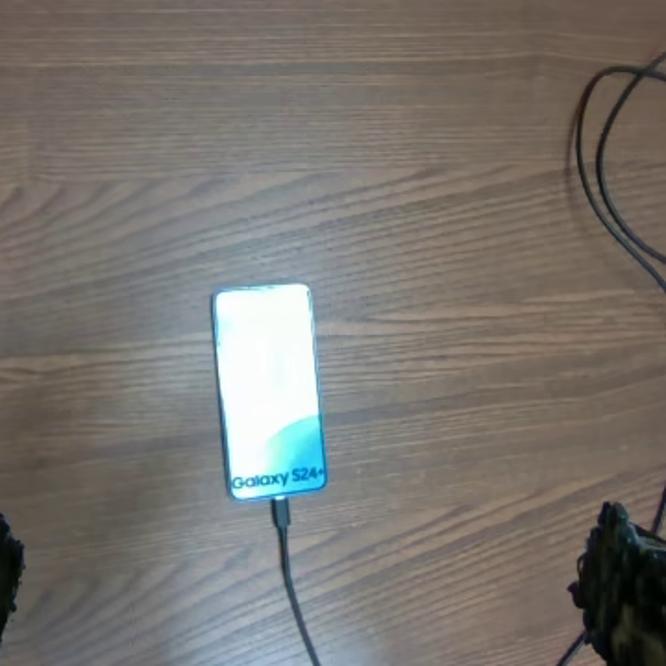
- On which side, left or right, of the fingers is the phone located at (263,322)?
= left
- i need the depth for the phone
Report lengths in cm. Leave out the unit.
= 45.6
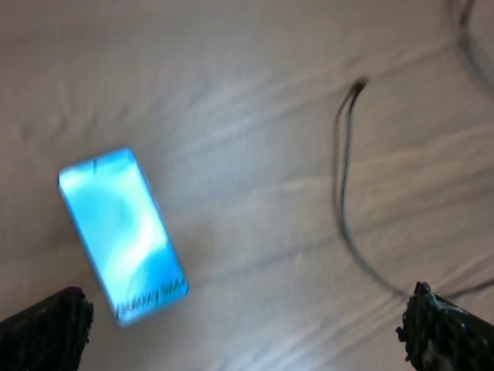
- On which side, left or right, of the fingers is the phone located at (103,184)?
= left
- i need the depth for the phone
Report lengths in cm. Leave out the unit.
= 31.7
